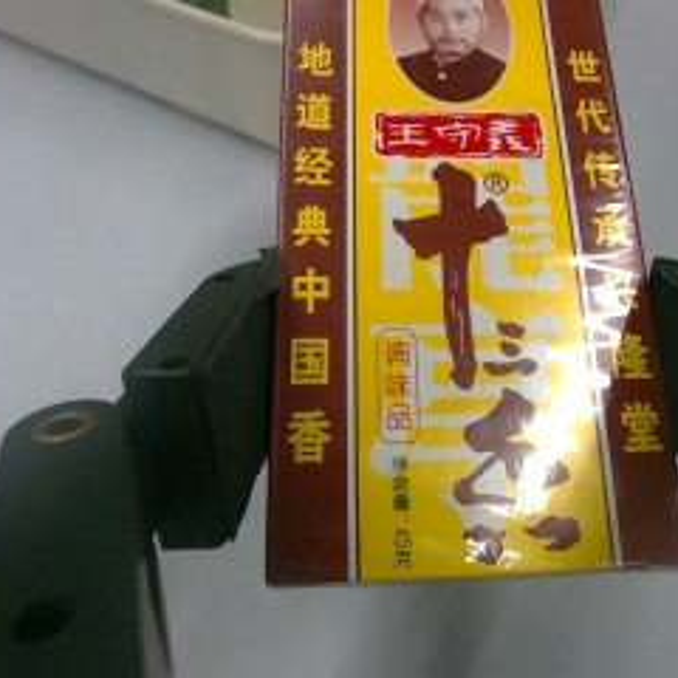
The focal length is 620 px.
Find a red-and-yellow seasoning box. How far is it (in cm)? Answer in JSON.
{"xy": [473, 461], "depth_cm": 8.0}
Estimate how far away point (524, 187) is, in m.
0.094
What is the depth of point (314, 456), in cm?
7.8
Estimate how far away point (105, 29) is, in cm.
19.5
